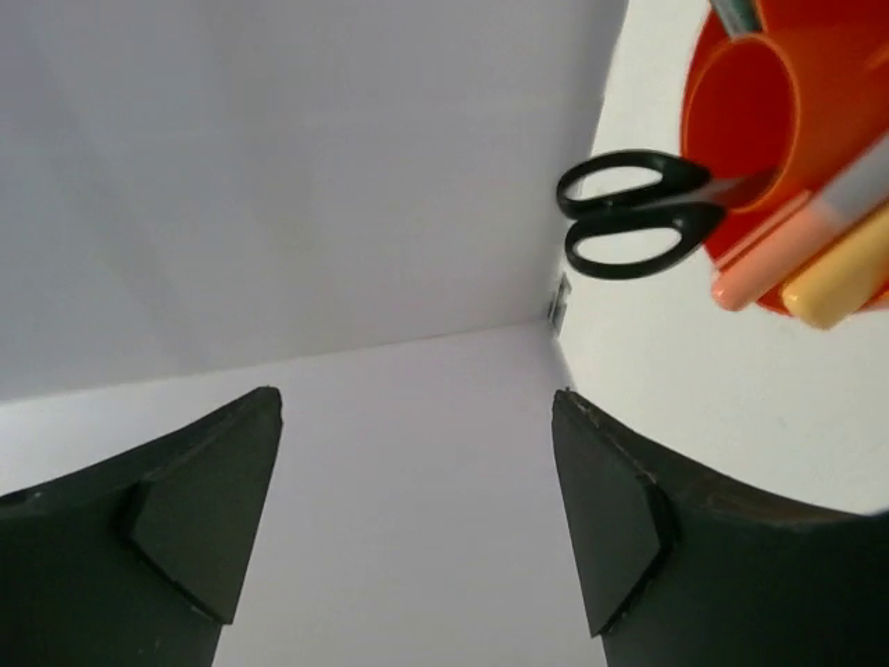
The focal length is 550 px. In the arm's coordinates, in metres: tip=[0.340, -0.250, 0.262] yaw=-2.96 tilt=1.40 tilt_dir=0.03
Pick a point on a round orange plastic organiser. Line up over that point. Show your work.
Round orange plastic organiser: pixel (834, 97)
Spot straight below the gripper: right of the picture
Offset right in the picture ≈ -0.050 m
Offset up in the picture ≈ 0.056 m
Picture right, in the arm's axes = (cos(yaw), sin(yaw)) = (cos(-2.96), sin(-2.96)) = (-0.984, -0.181)
Picture up, in the arm's axes = (-sin(yaw), cos(yaw)) = (0.181, -0.984)
Move = offset right × picture right + offset up × picture up = -0.050 × (-0.984, -0.181) + 0.056 × (0.181, -0.984) = (0.059, -0.046) m
Goal = tip + move = (0.340, -0.250) + (0.059, -0.046) = (0.399, -0.296) m
Distance to move = √(0.059² + (-0.046)²) = 0.075 m
Lined up before moving (within 0.02 m)? 0.075 ≥ 0.02, so no
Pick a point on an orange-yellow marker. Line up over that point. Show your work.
Orange-yellow marker: pixel (841, 271)
Spot straight below the gripper: right of the picture
Offset right in the picture ≈ -0.019 m
Offset up in the picture ≈ 0.014 m
Picture right, in the arm's axes = (cos(yaw), sin(yaw)) = (cos(-2.96), sin(-2.96)) = (-0.984, -0.181)
Picture up, in the arm's axes = (-sin(yaw), cos(yaw)) = (0.181, -0.984)
Move = offset right × picture right + offset up × picture up = -0.019 × (-0.984, -0.181) + 0.014 × (0.181, -0.984) = (0.021, -0.010) m
Goal = tip + move = (0.340, -0.250) + (0.021, -0.010) = (0.361, -0.260) m
Distance to move = √(0.021² + (-0.010)²) = 0.023 m
Lined up before moving (within 0.02 m)? 0.023 ≥ 0.02, so no
